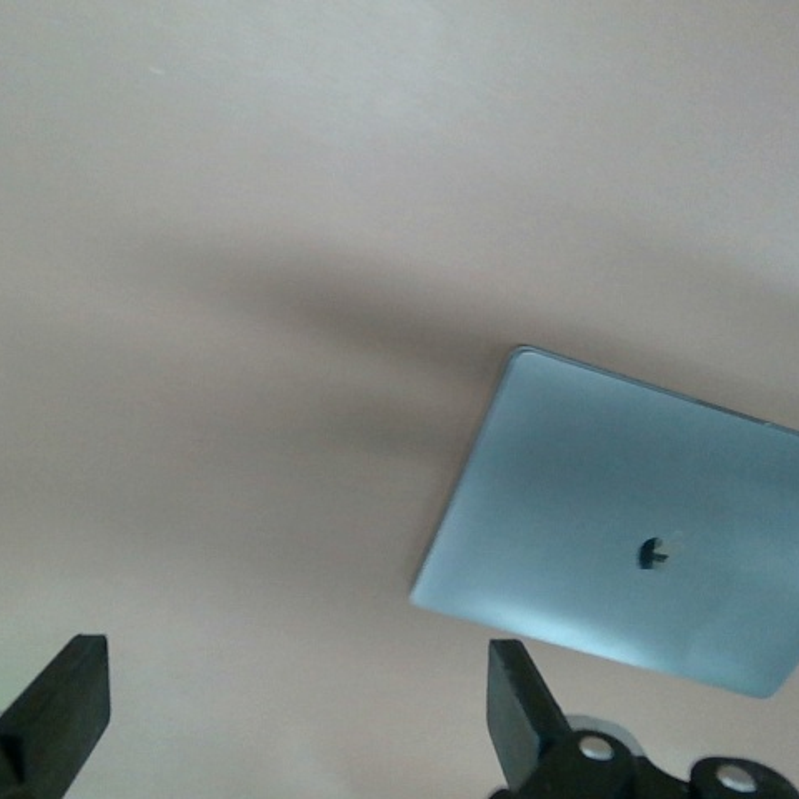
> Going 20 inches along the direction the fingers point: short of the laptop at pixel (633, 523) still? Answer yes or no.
no
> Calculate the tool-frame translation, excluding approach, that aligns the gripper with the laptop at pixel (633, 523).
right by 8.4 inches, then down by 1.8 inches
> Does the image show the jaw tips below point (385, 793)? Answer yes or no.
no
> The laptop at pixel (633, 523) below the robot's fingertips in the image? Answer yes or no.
no
